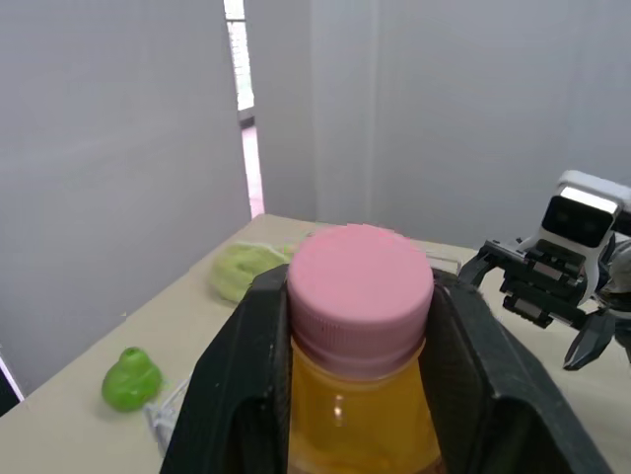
Q: Depth to the green pear at (x=132, y=382), please.
A: 0.467 m
Q: Does the green pear at (x=132, y=382) fit in 0.14 m of space side to side?
A: yes
Q: Can you estimate how wide the cap at (x=360, y=281) actually is?
A: 0.028 m
Q: Can you estimate how far the cap at (x=360, y=281) is from the green pear at (x=132, y=382)?
A: 0.483 m
